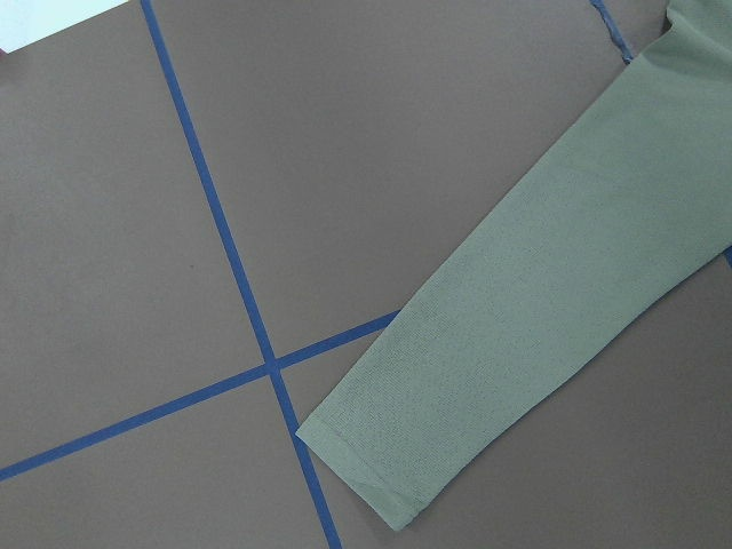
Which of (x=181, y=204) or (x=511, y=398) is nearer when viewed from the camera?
(x=511, y=398)

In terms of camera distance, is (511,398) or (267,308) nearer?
(511,398)

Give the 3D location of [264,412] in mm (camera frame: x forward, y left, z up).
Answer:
(465, 89, -118)

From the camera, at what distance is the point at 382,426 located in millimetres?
453

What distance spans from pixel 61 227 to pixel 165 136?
0.13 meters

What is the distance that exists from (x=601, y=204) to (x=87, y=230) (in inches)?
18.64

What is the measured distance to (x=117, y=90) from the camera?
52.7cm

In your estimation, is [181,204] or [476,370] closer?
[476,370]

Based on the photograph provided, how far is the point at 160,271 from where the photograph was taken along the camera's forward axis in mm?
493

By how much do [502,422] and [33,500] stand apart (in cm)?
41.8

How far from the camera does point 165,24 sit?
0.54 m

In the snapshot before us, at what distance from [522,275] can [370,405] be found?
0.17 metres

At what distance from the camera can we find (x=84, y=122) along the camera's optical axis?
1.723 feet

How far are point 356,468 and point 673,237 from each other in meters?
0.34

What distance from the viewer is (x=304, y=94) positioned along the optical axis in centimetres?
50.9

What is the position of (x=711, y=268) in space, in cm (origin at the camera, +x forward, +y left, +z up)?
(45.0, -29.3, 0.8)

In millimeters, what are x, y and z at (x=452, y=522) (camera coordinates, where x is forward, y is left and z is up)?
(437, -70, -201)

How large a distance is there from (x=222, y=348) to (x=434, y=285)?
0.646 feet

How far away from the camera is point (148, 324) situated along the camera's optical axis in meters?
0.49

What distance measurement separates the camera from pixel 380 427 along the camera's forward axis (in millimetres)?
453

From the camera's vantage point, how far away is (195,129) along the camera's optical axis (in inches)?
20.20
